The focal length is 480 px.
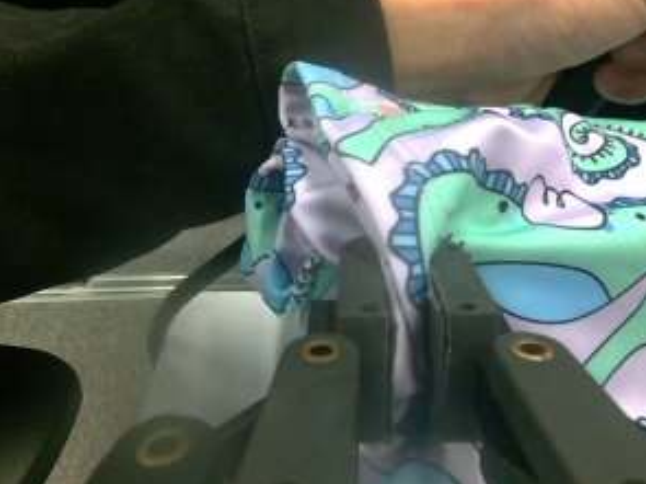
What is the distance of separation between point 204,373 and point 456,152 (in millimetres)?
234

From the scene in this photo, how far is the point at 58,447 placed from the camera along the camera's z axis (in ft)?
0.78

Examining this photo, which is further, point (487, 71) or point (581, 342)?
point (487, 71)

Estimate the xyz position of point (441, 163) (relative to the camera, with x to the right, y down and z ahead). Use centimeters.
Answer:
(2.7, -1.8, 10.6)

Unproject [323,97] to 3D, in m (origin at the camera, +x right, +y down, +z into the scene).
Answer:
(0.000, -0.035, 0.116)

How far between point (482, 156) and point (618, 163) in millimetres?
46

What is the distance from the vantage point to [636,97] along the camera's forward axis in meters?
0.16

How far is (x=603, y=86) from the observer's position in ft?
0.54

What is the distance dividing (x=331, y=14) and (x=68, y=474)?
1.06m

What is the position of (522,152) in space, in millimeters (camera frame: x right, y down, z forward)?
(50, -22, 116)

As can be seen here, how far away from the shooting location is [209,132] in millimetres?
167

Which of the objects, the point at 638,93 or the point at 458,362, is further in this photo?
the point at 638,93

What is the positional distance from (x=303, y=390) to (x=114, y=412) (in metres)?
1.12

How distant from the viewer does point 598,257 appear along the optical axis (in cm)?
10.8

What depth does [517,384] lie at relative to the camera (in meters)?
0.06

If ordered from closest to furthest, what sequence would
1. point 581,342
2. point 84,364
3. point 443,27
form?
point 581,342 → point 443,27 → point 84,364

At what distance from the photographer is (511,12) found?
142 millimetres

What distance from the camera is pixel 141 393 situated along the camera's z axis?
3.501 ft

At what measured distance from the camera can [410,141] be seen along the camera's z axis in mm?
107

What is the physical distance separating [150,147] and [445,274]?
0.393 ft

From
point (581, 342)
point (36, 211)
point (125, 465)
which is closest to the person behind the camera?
point (125, 465)
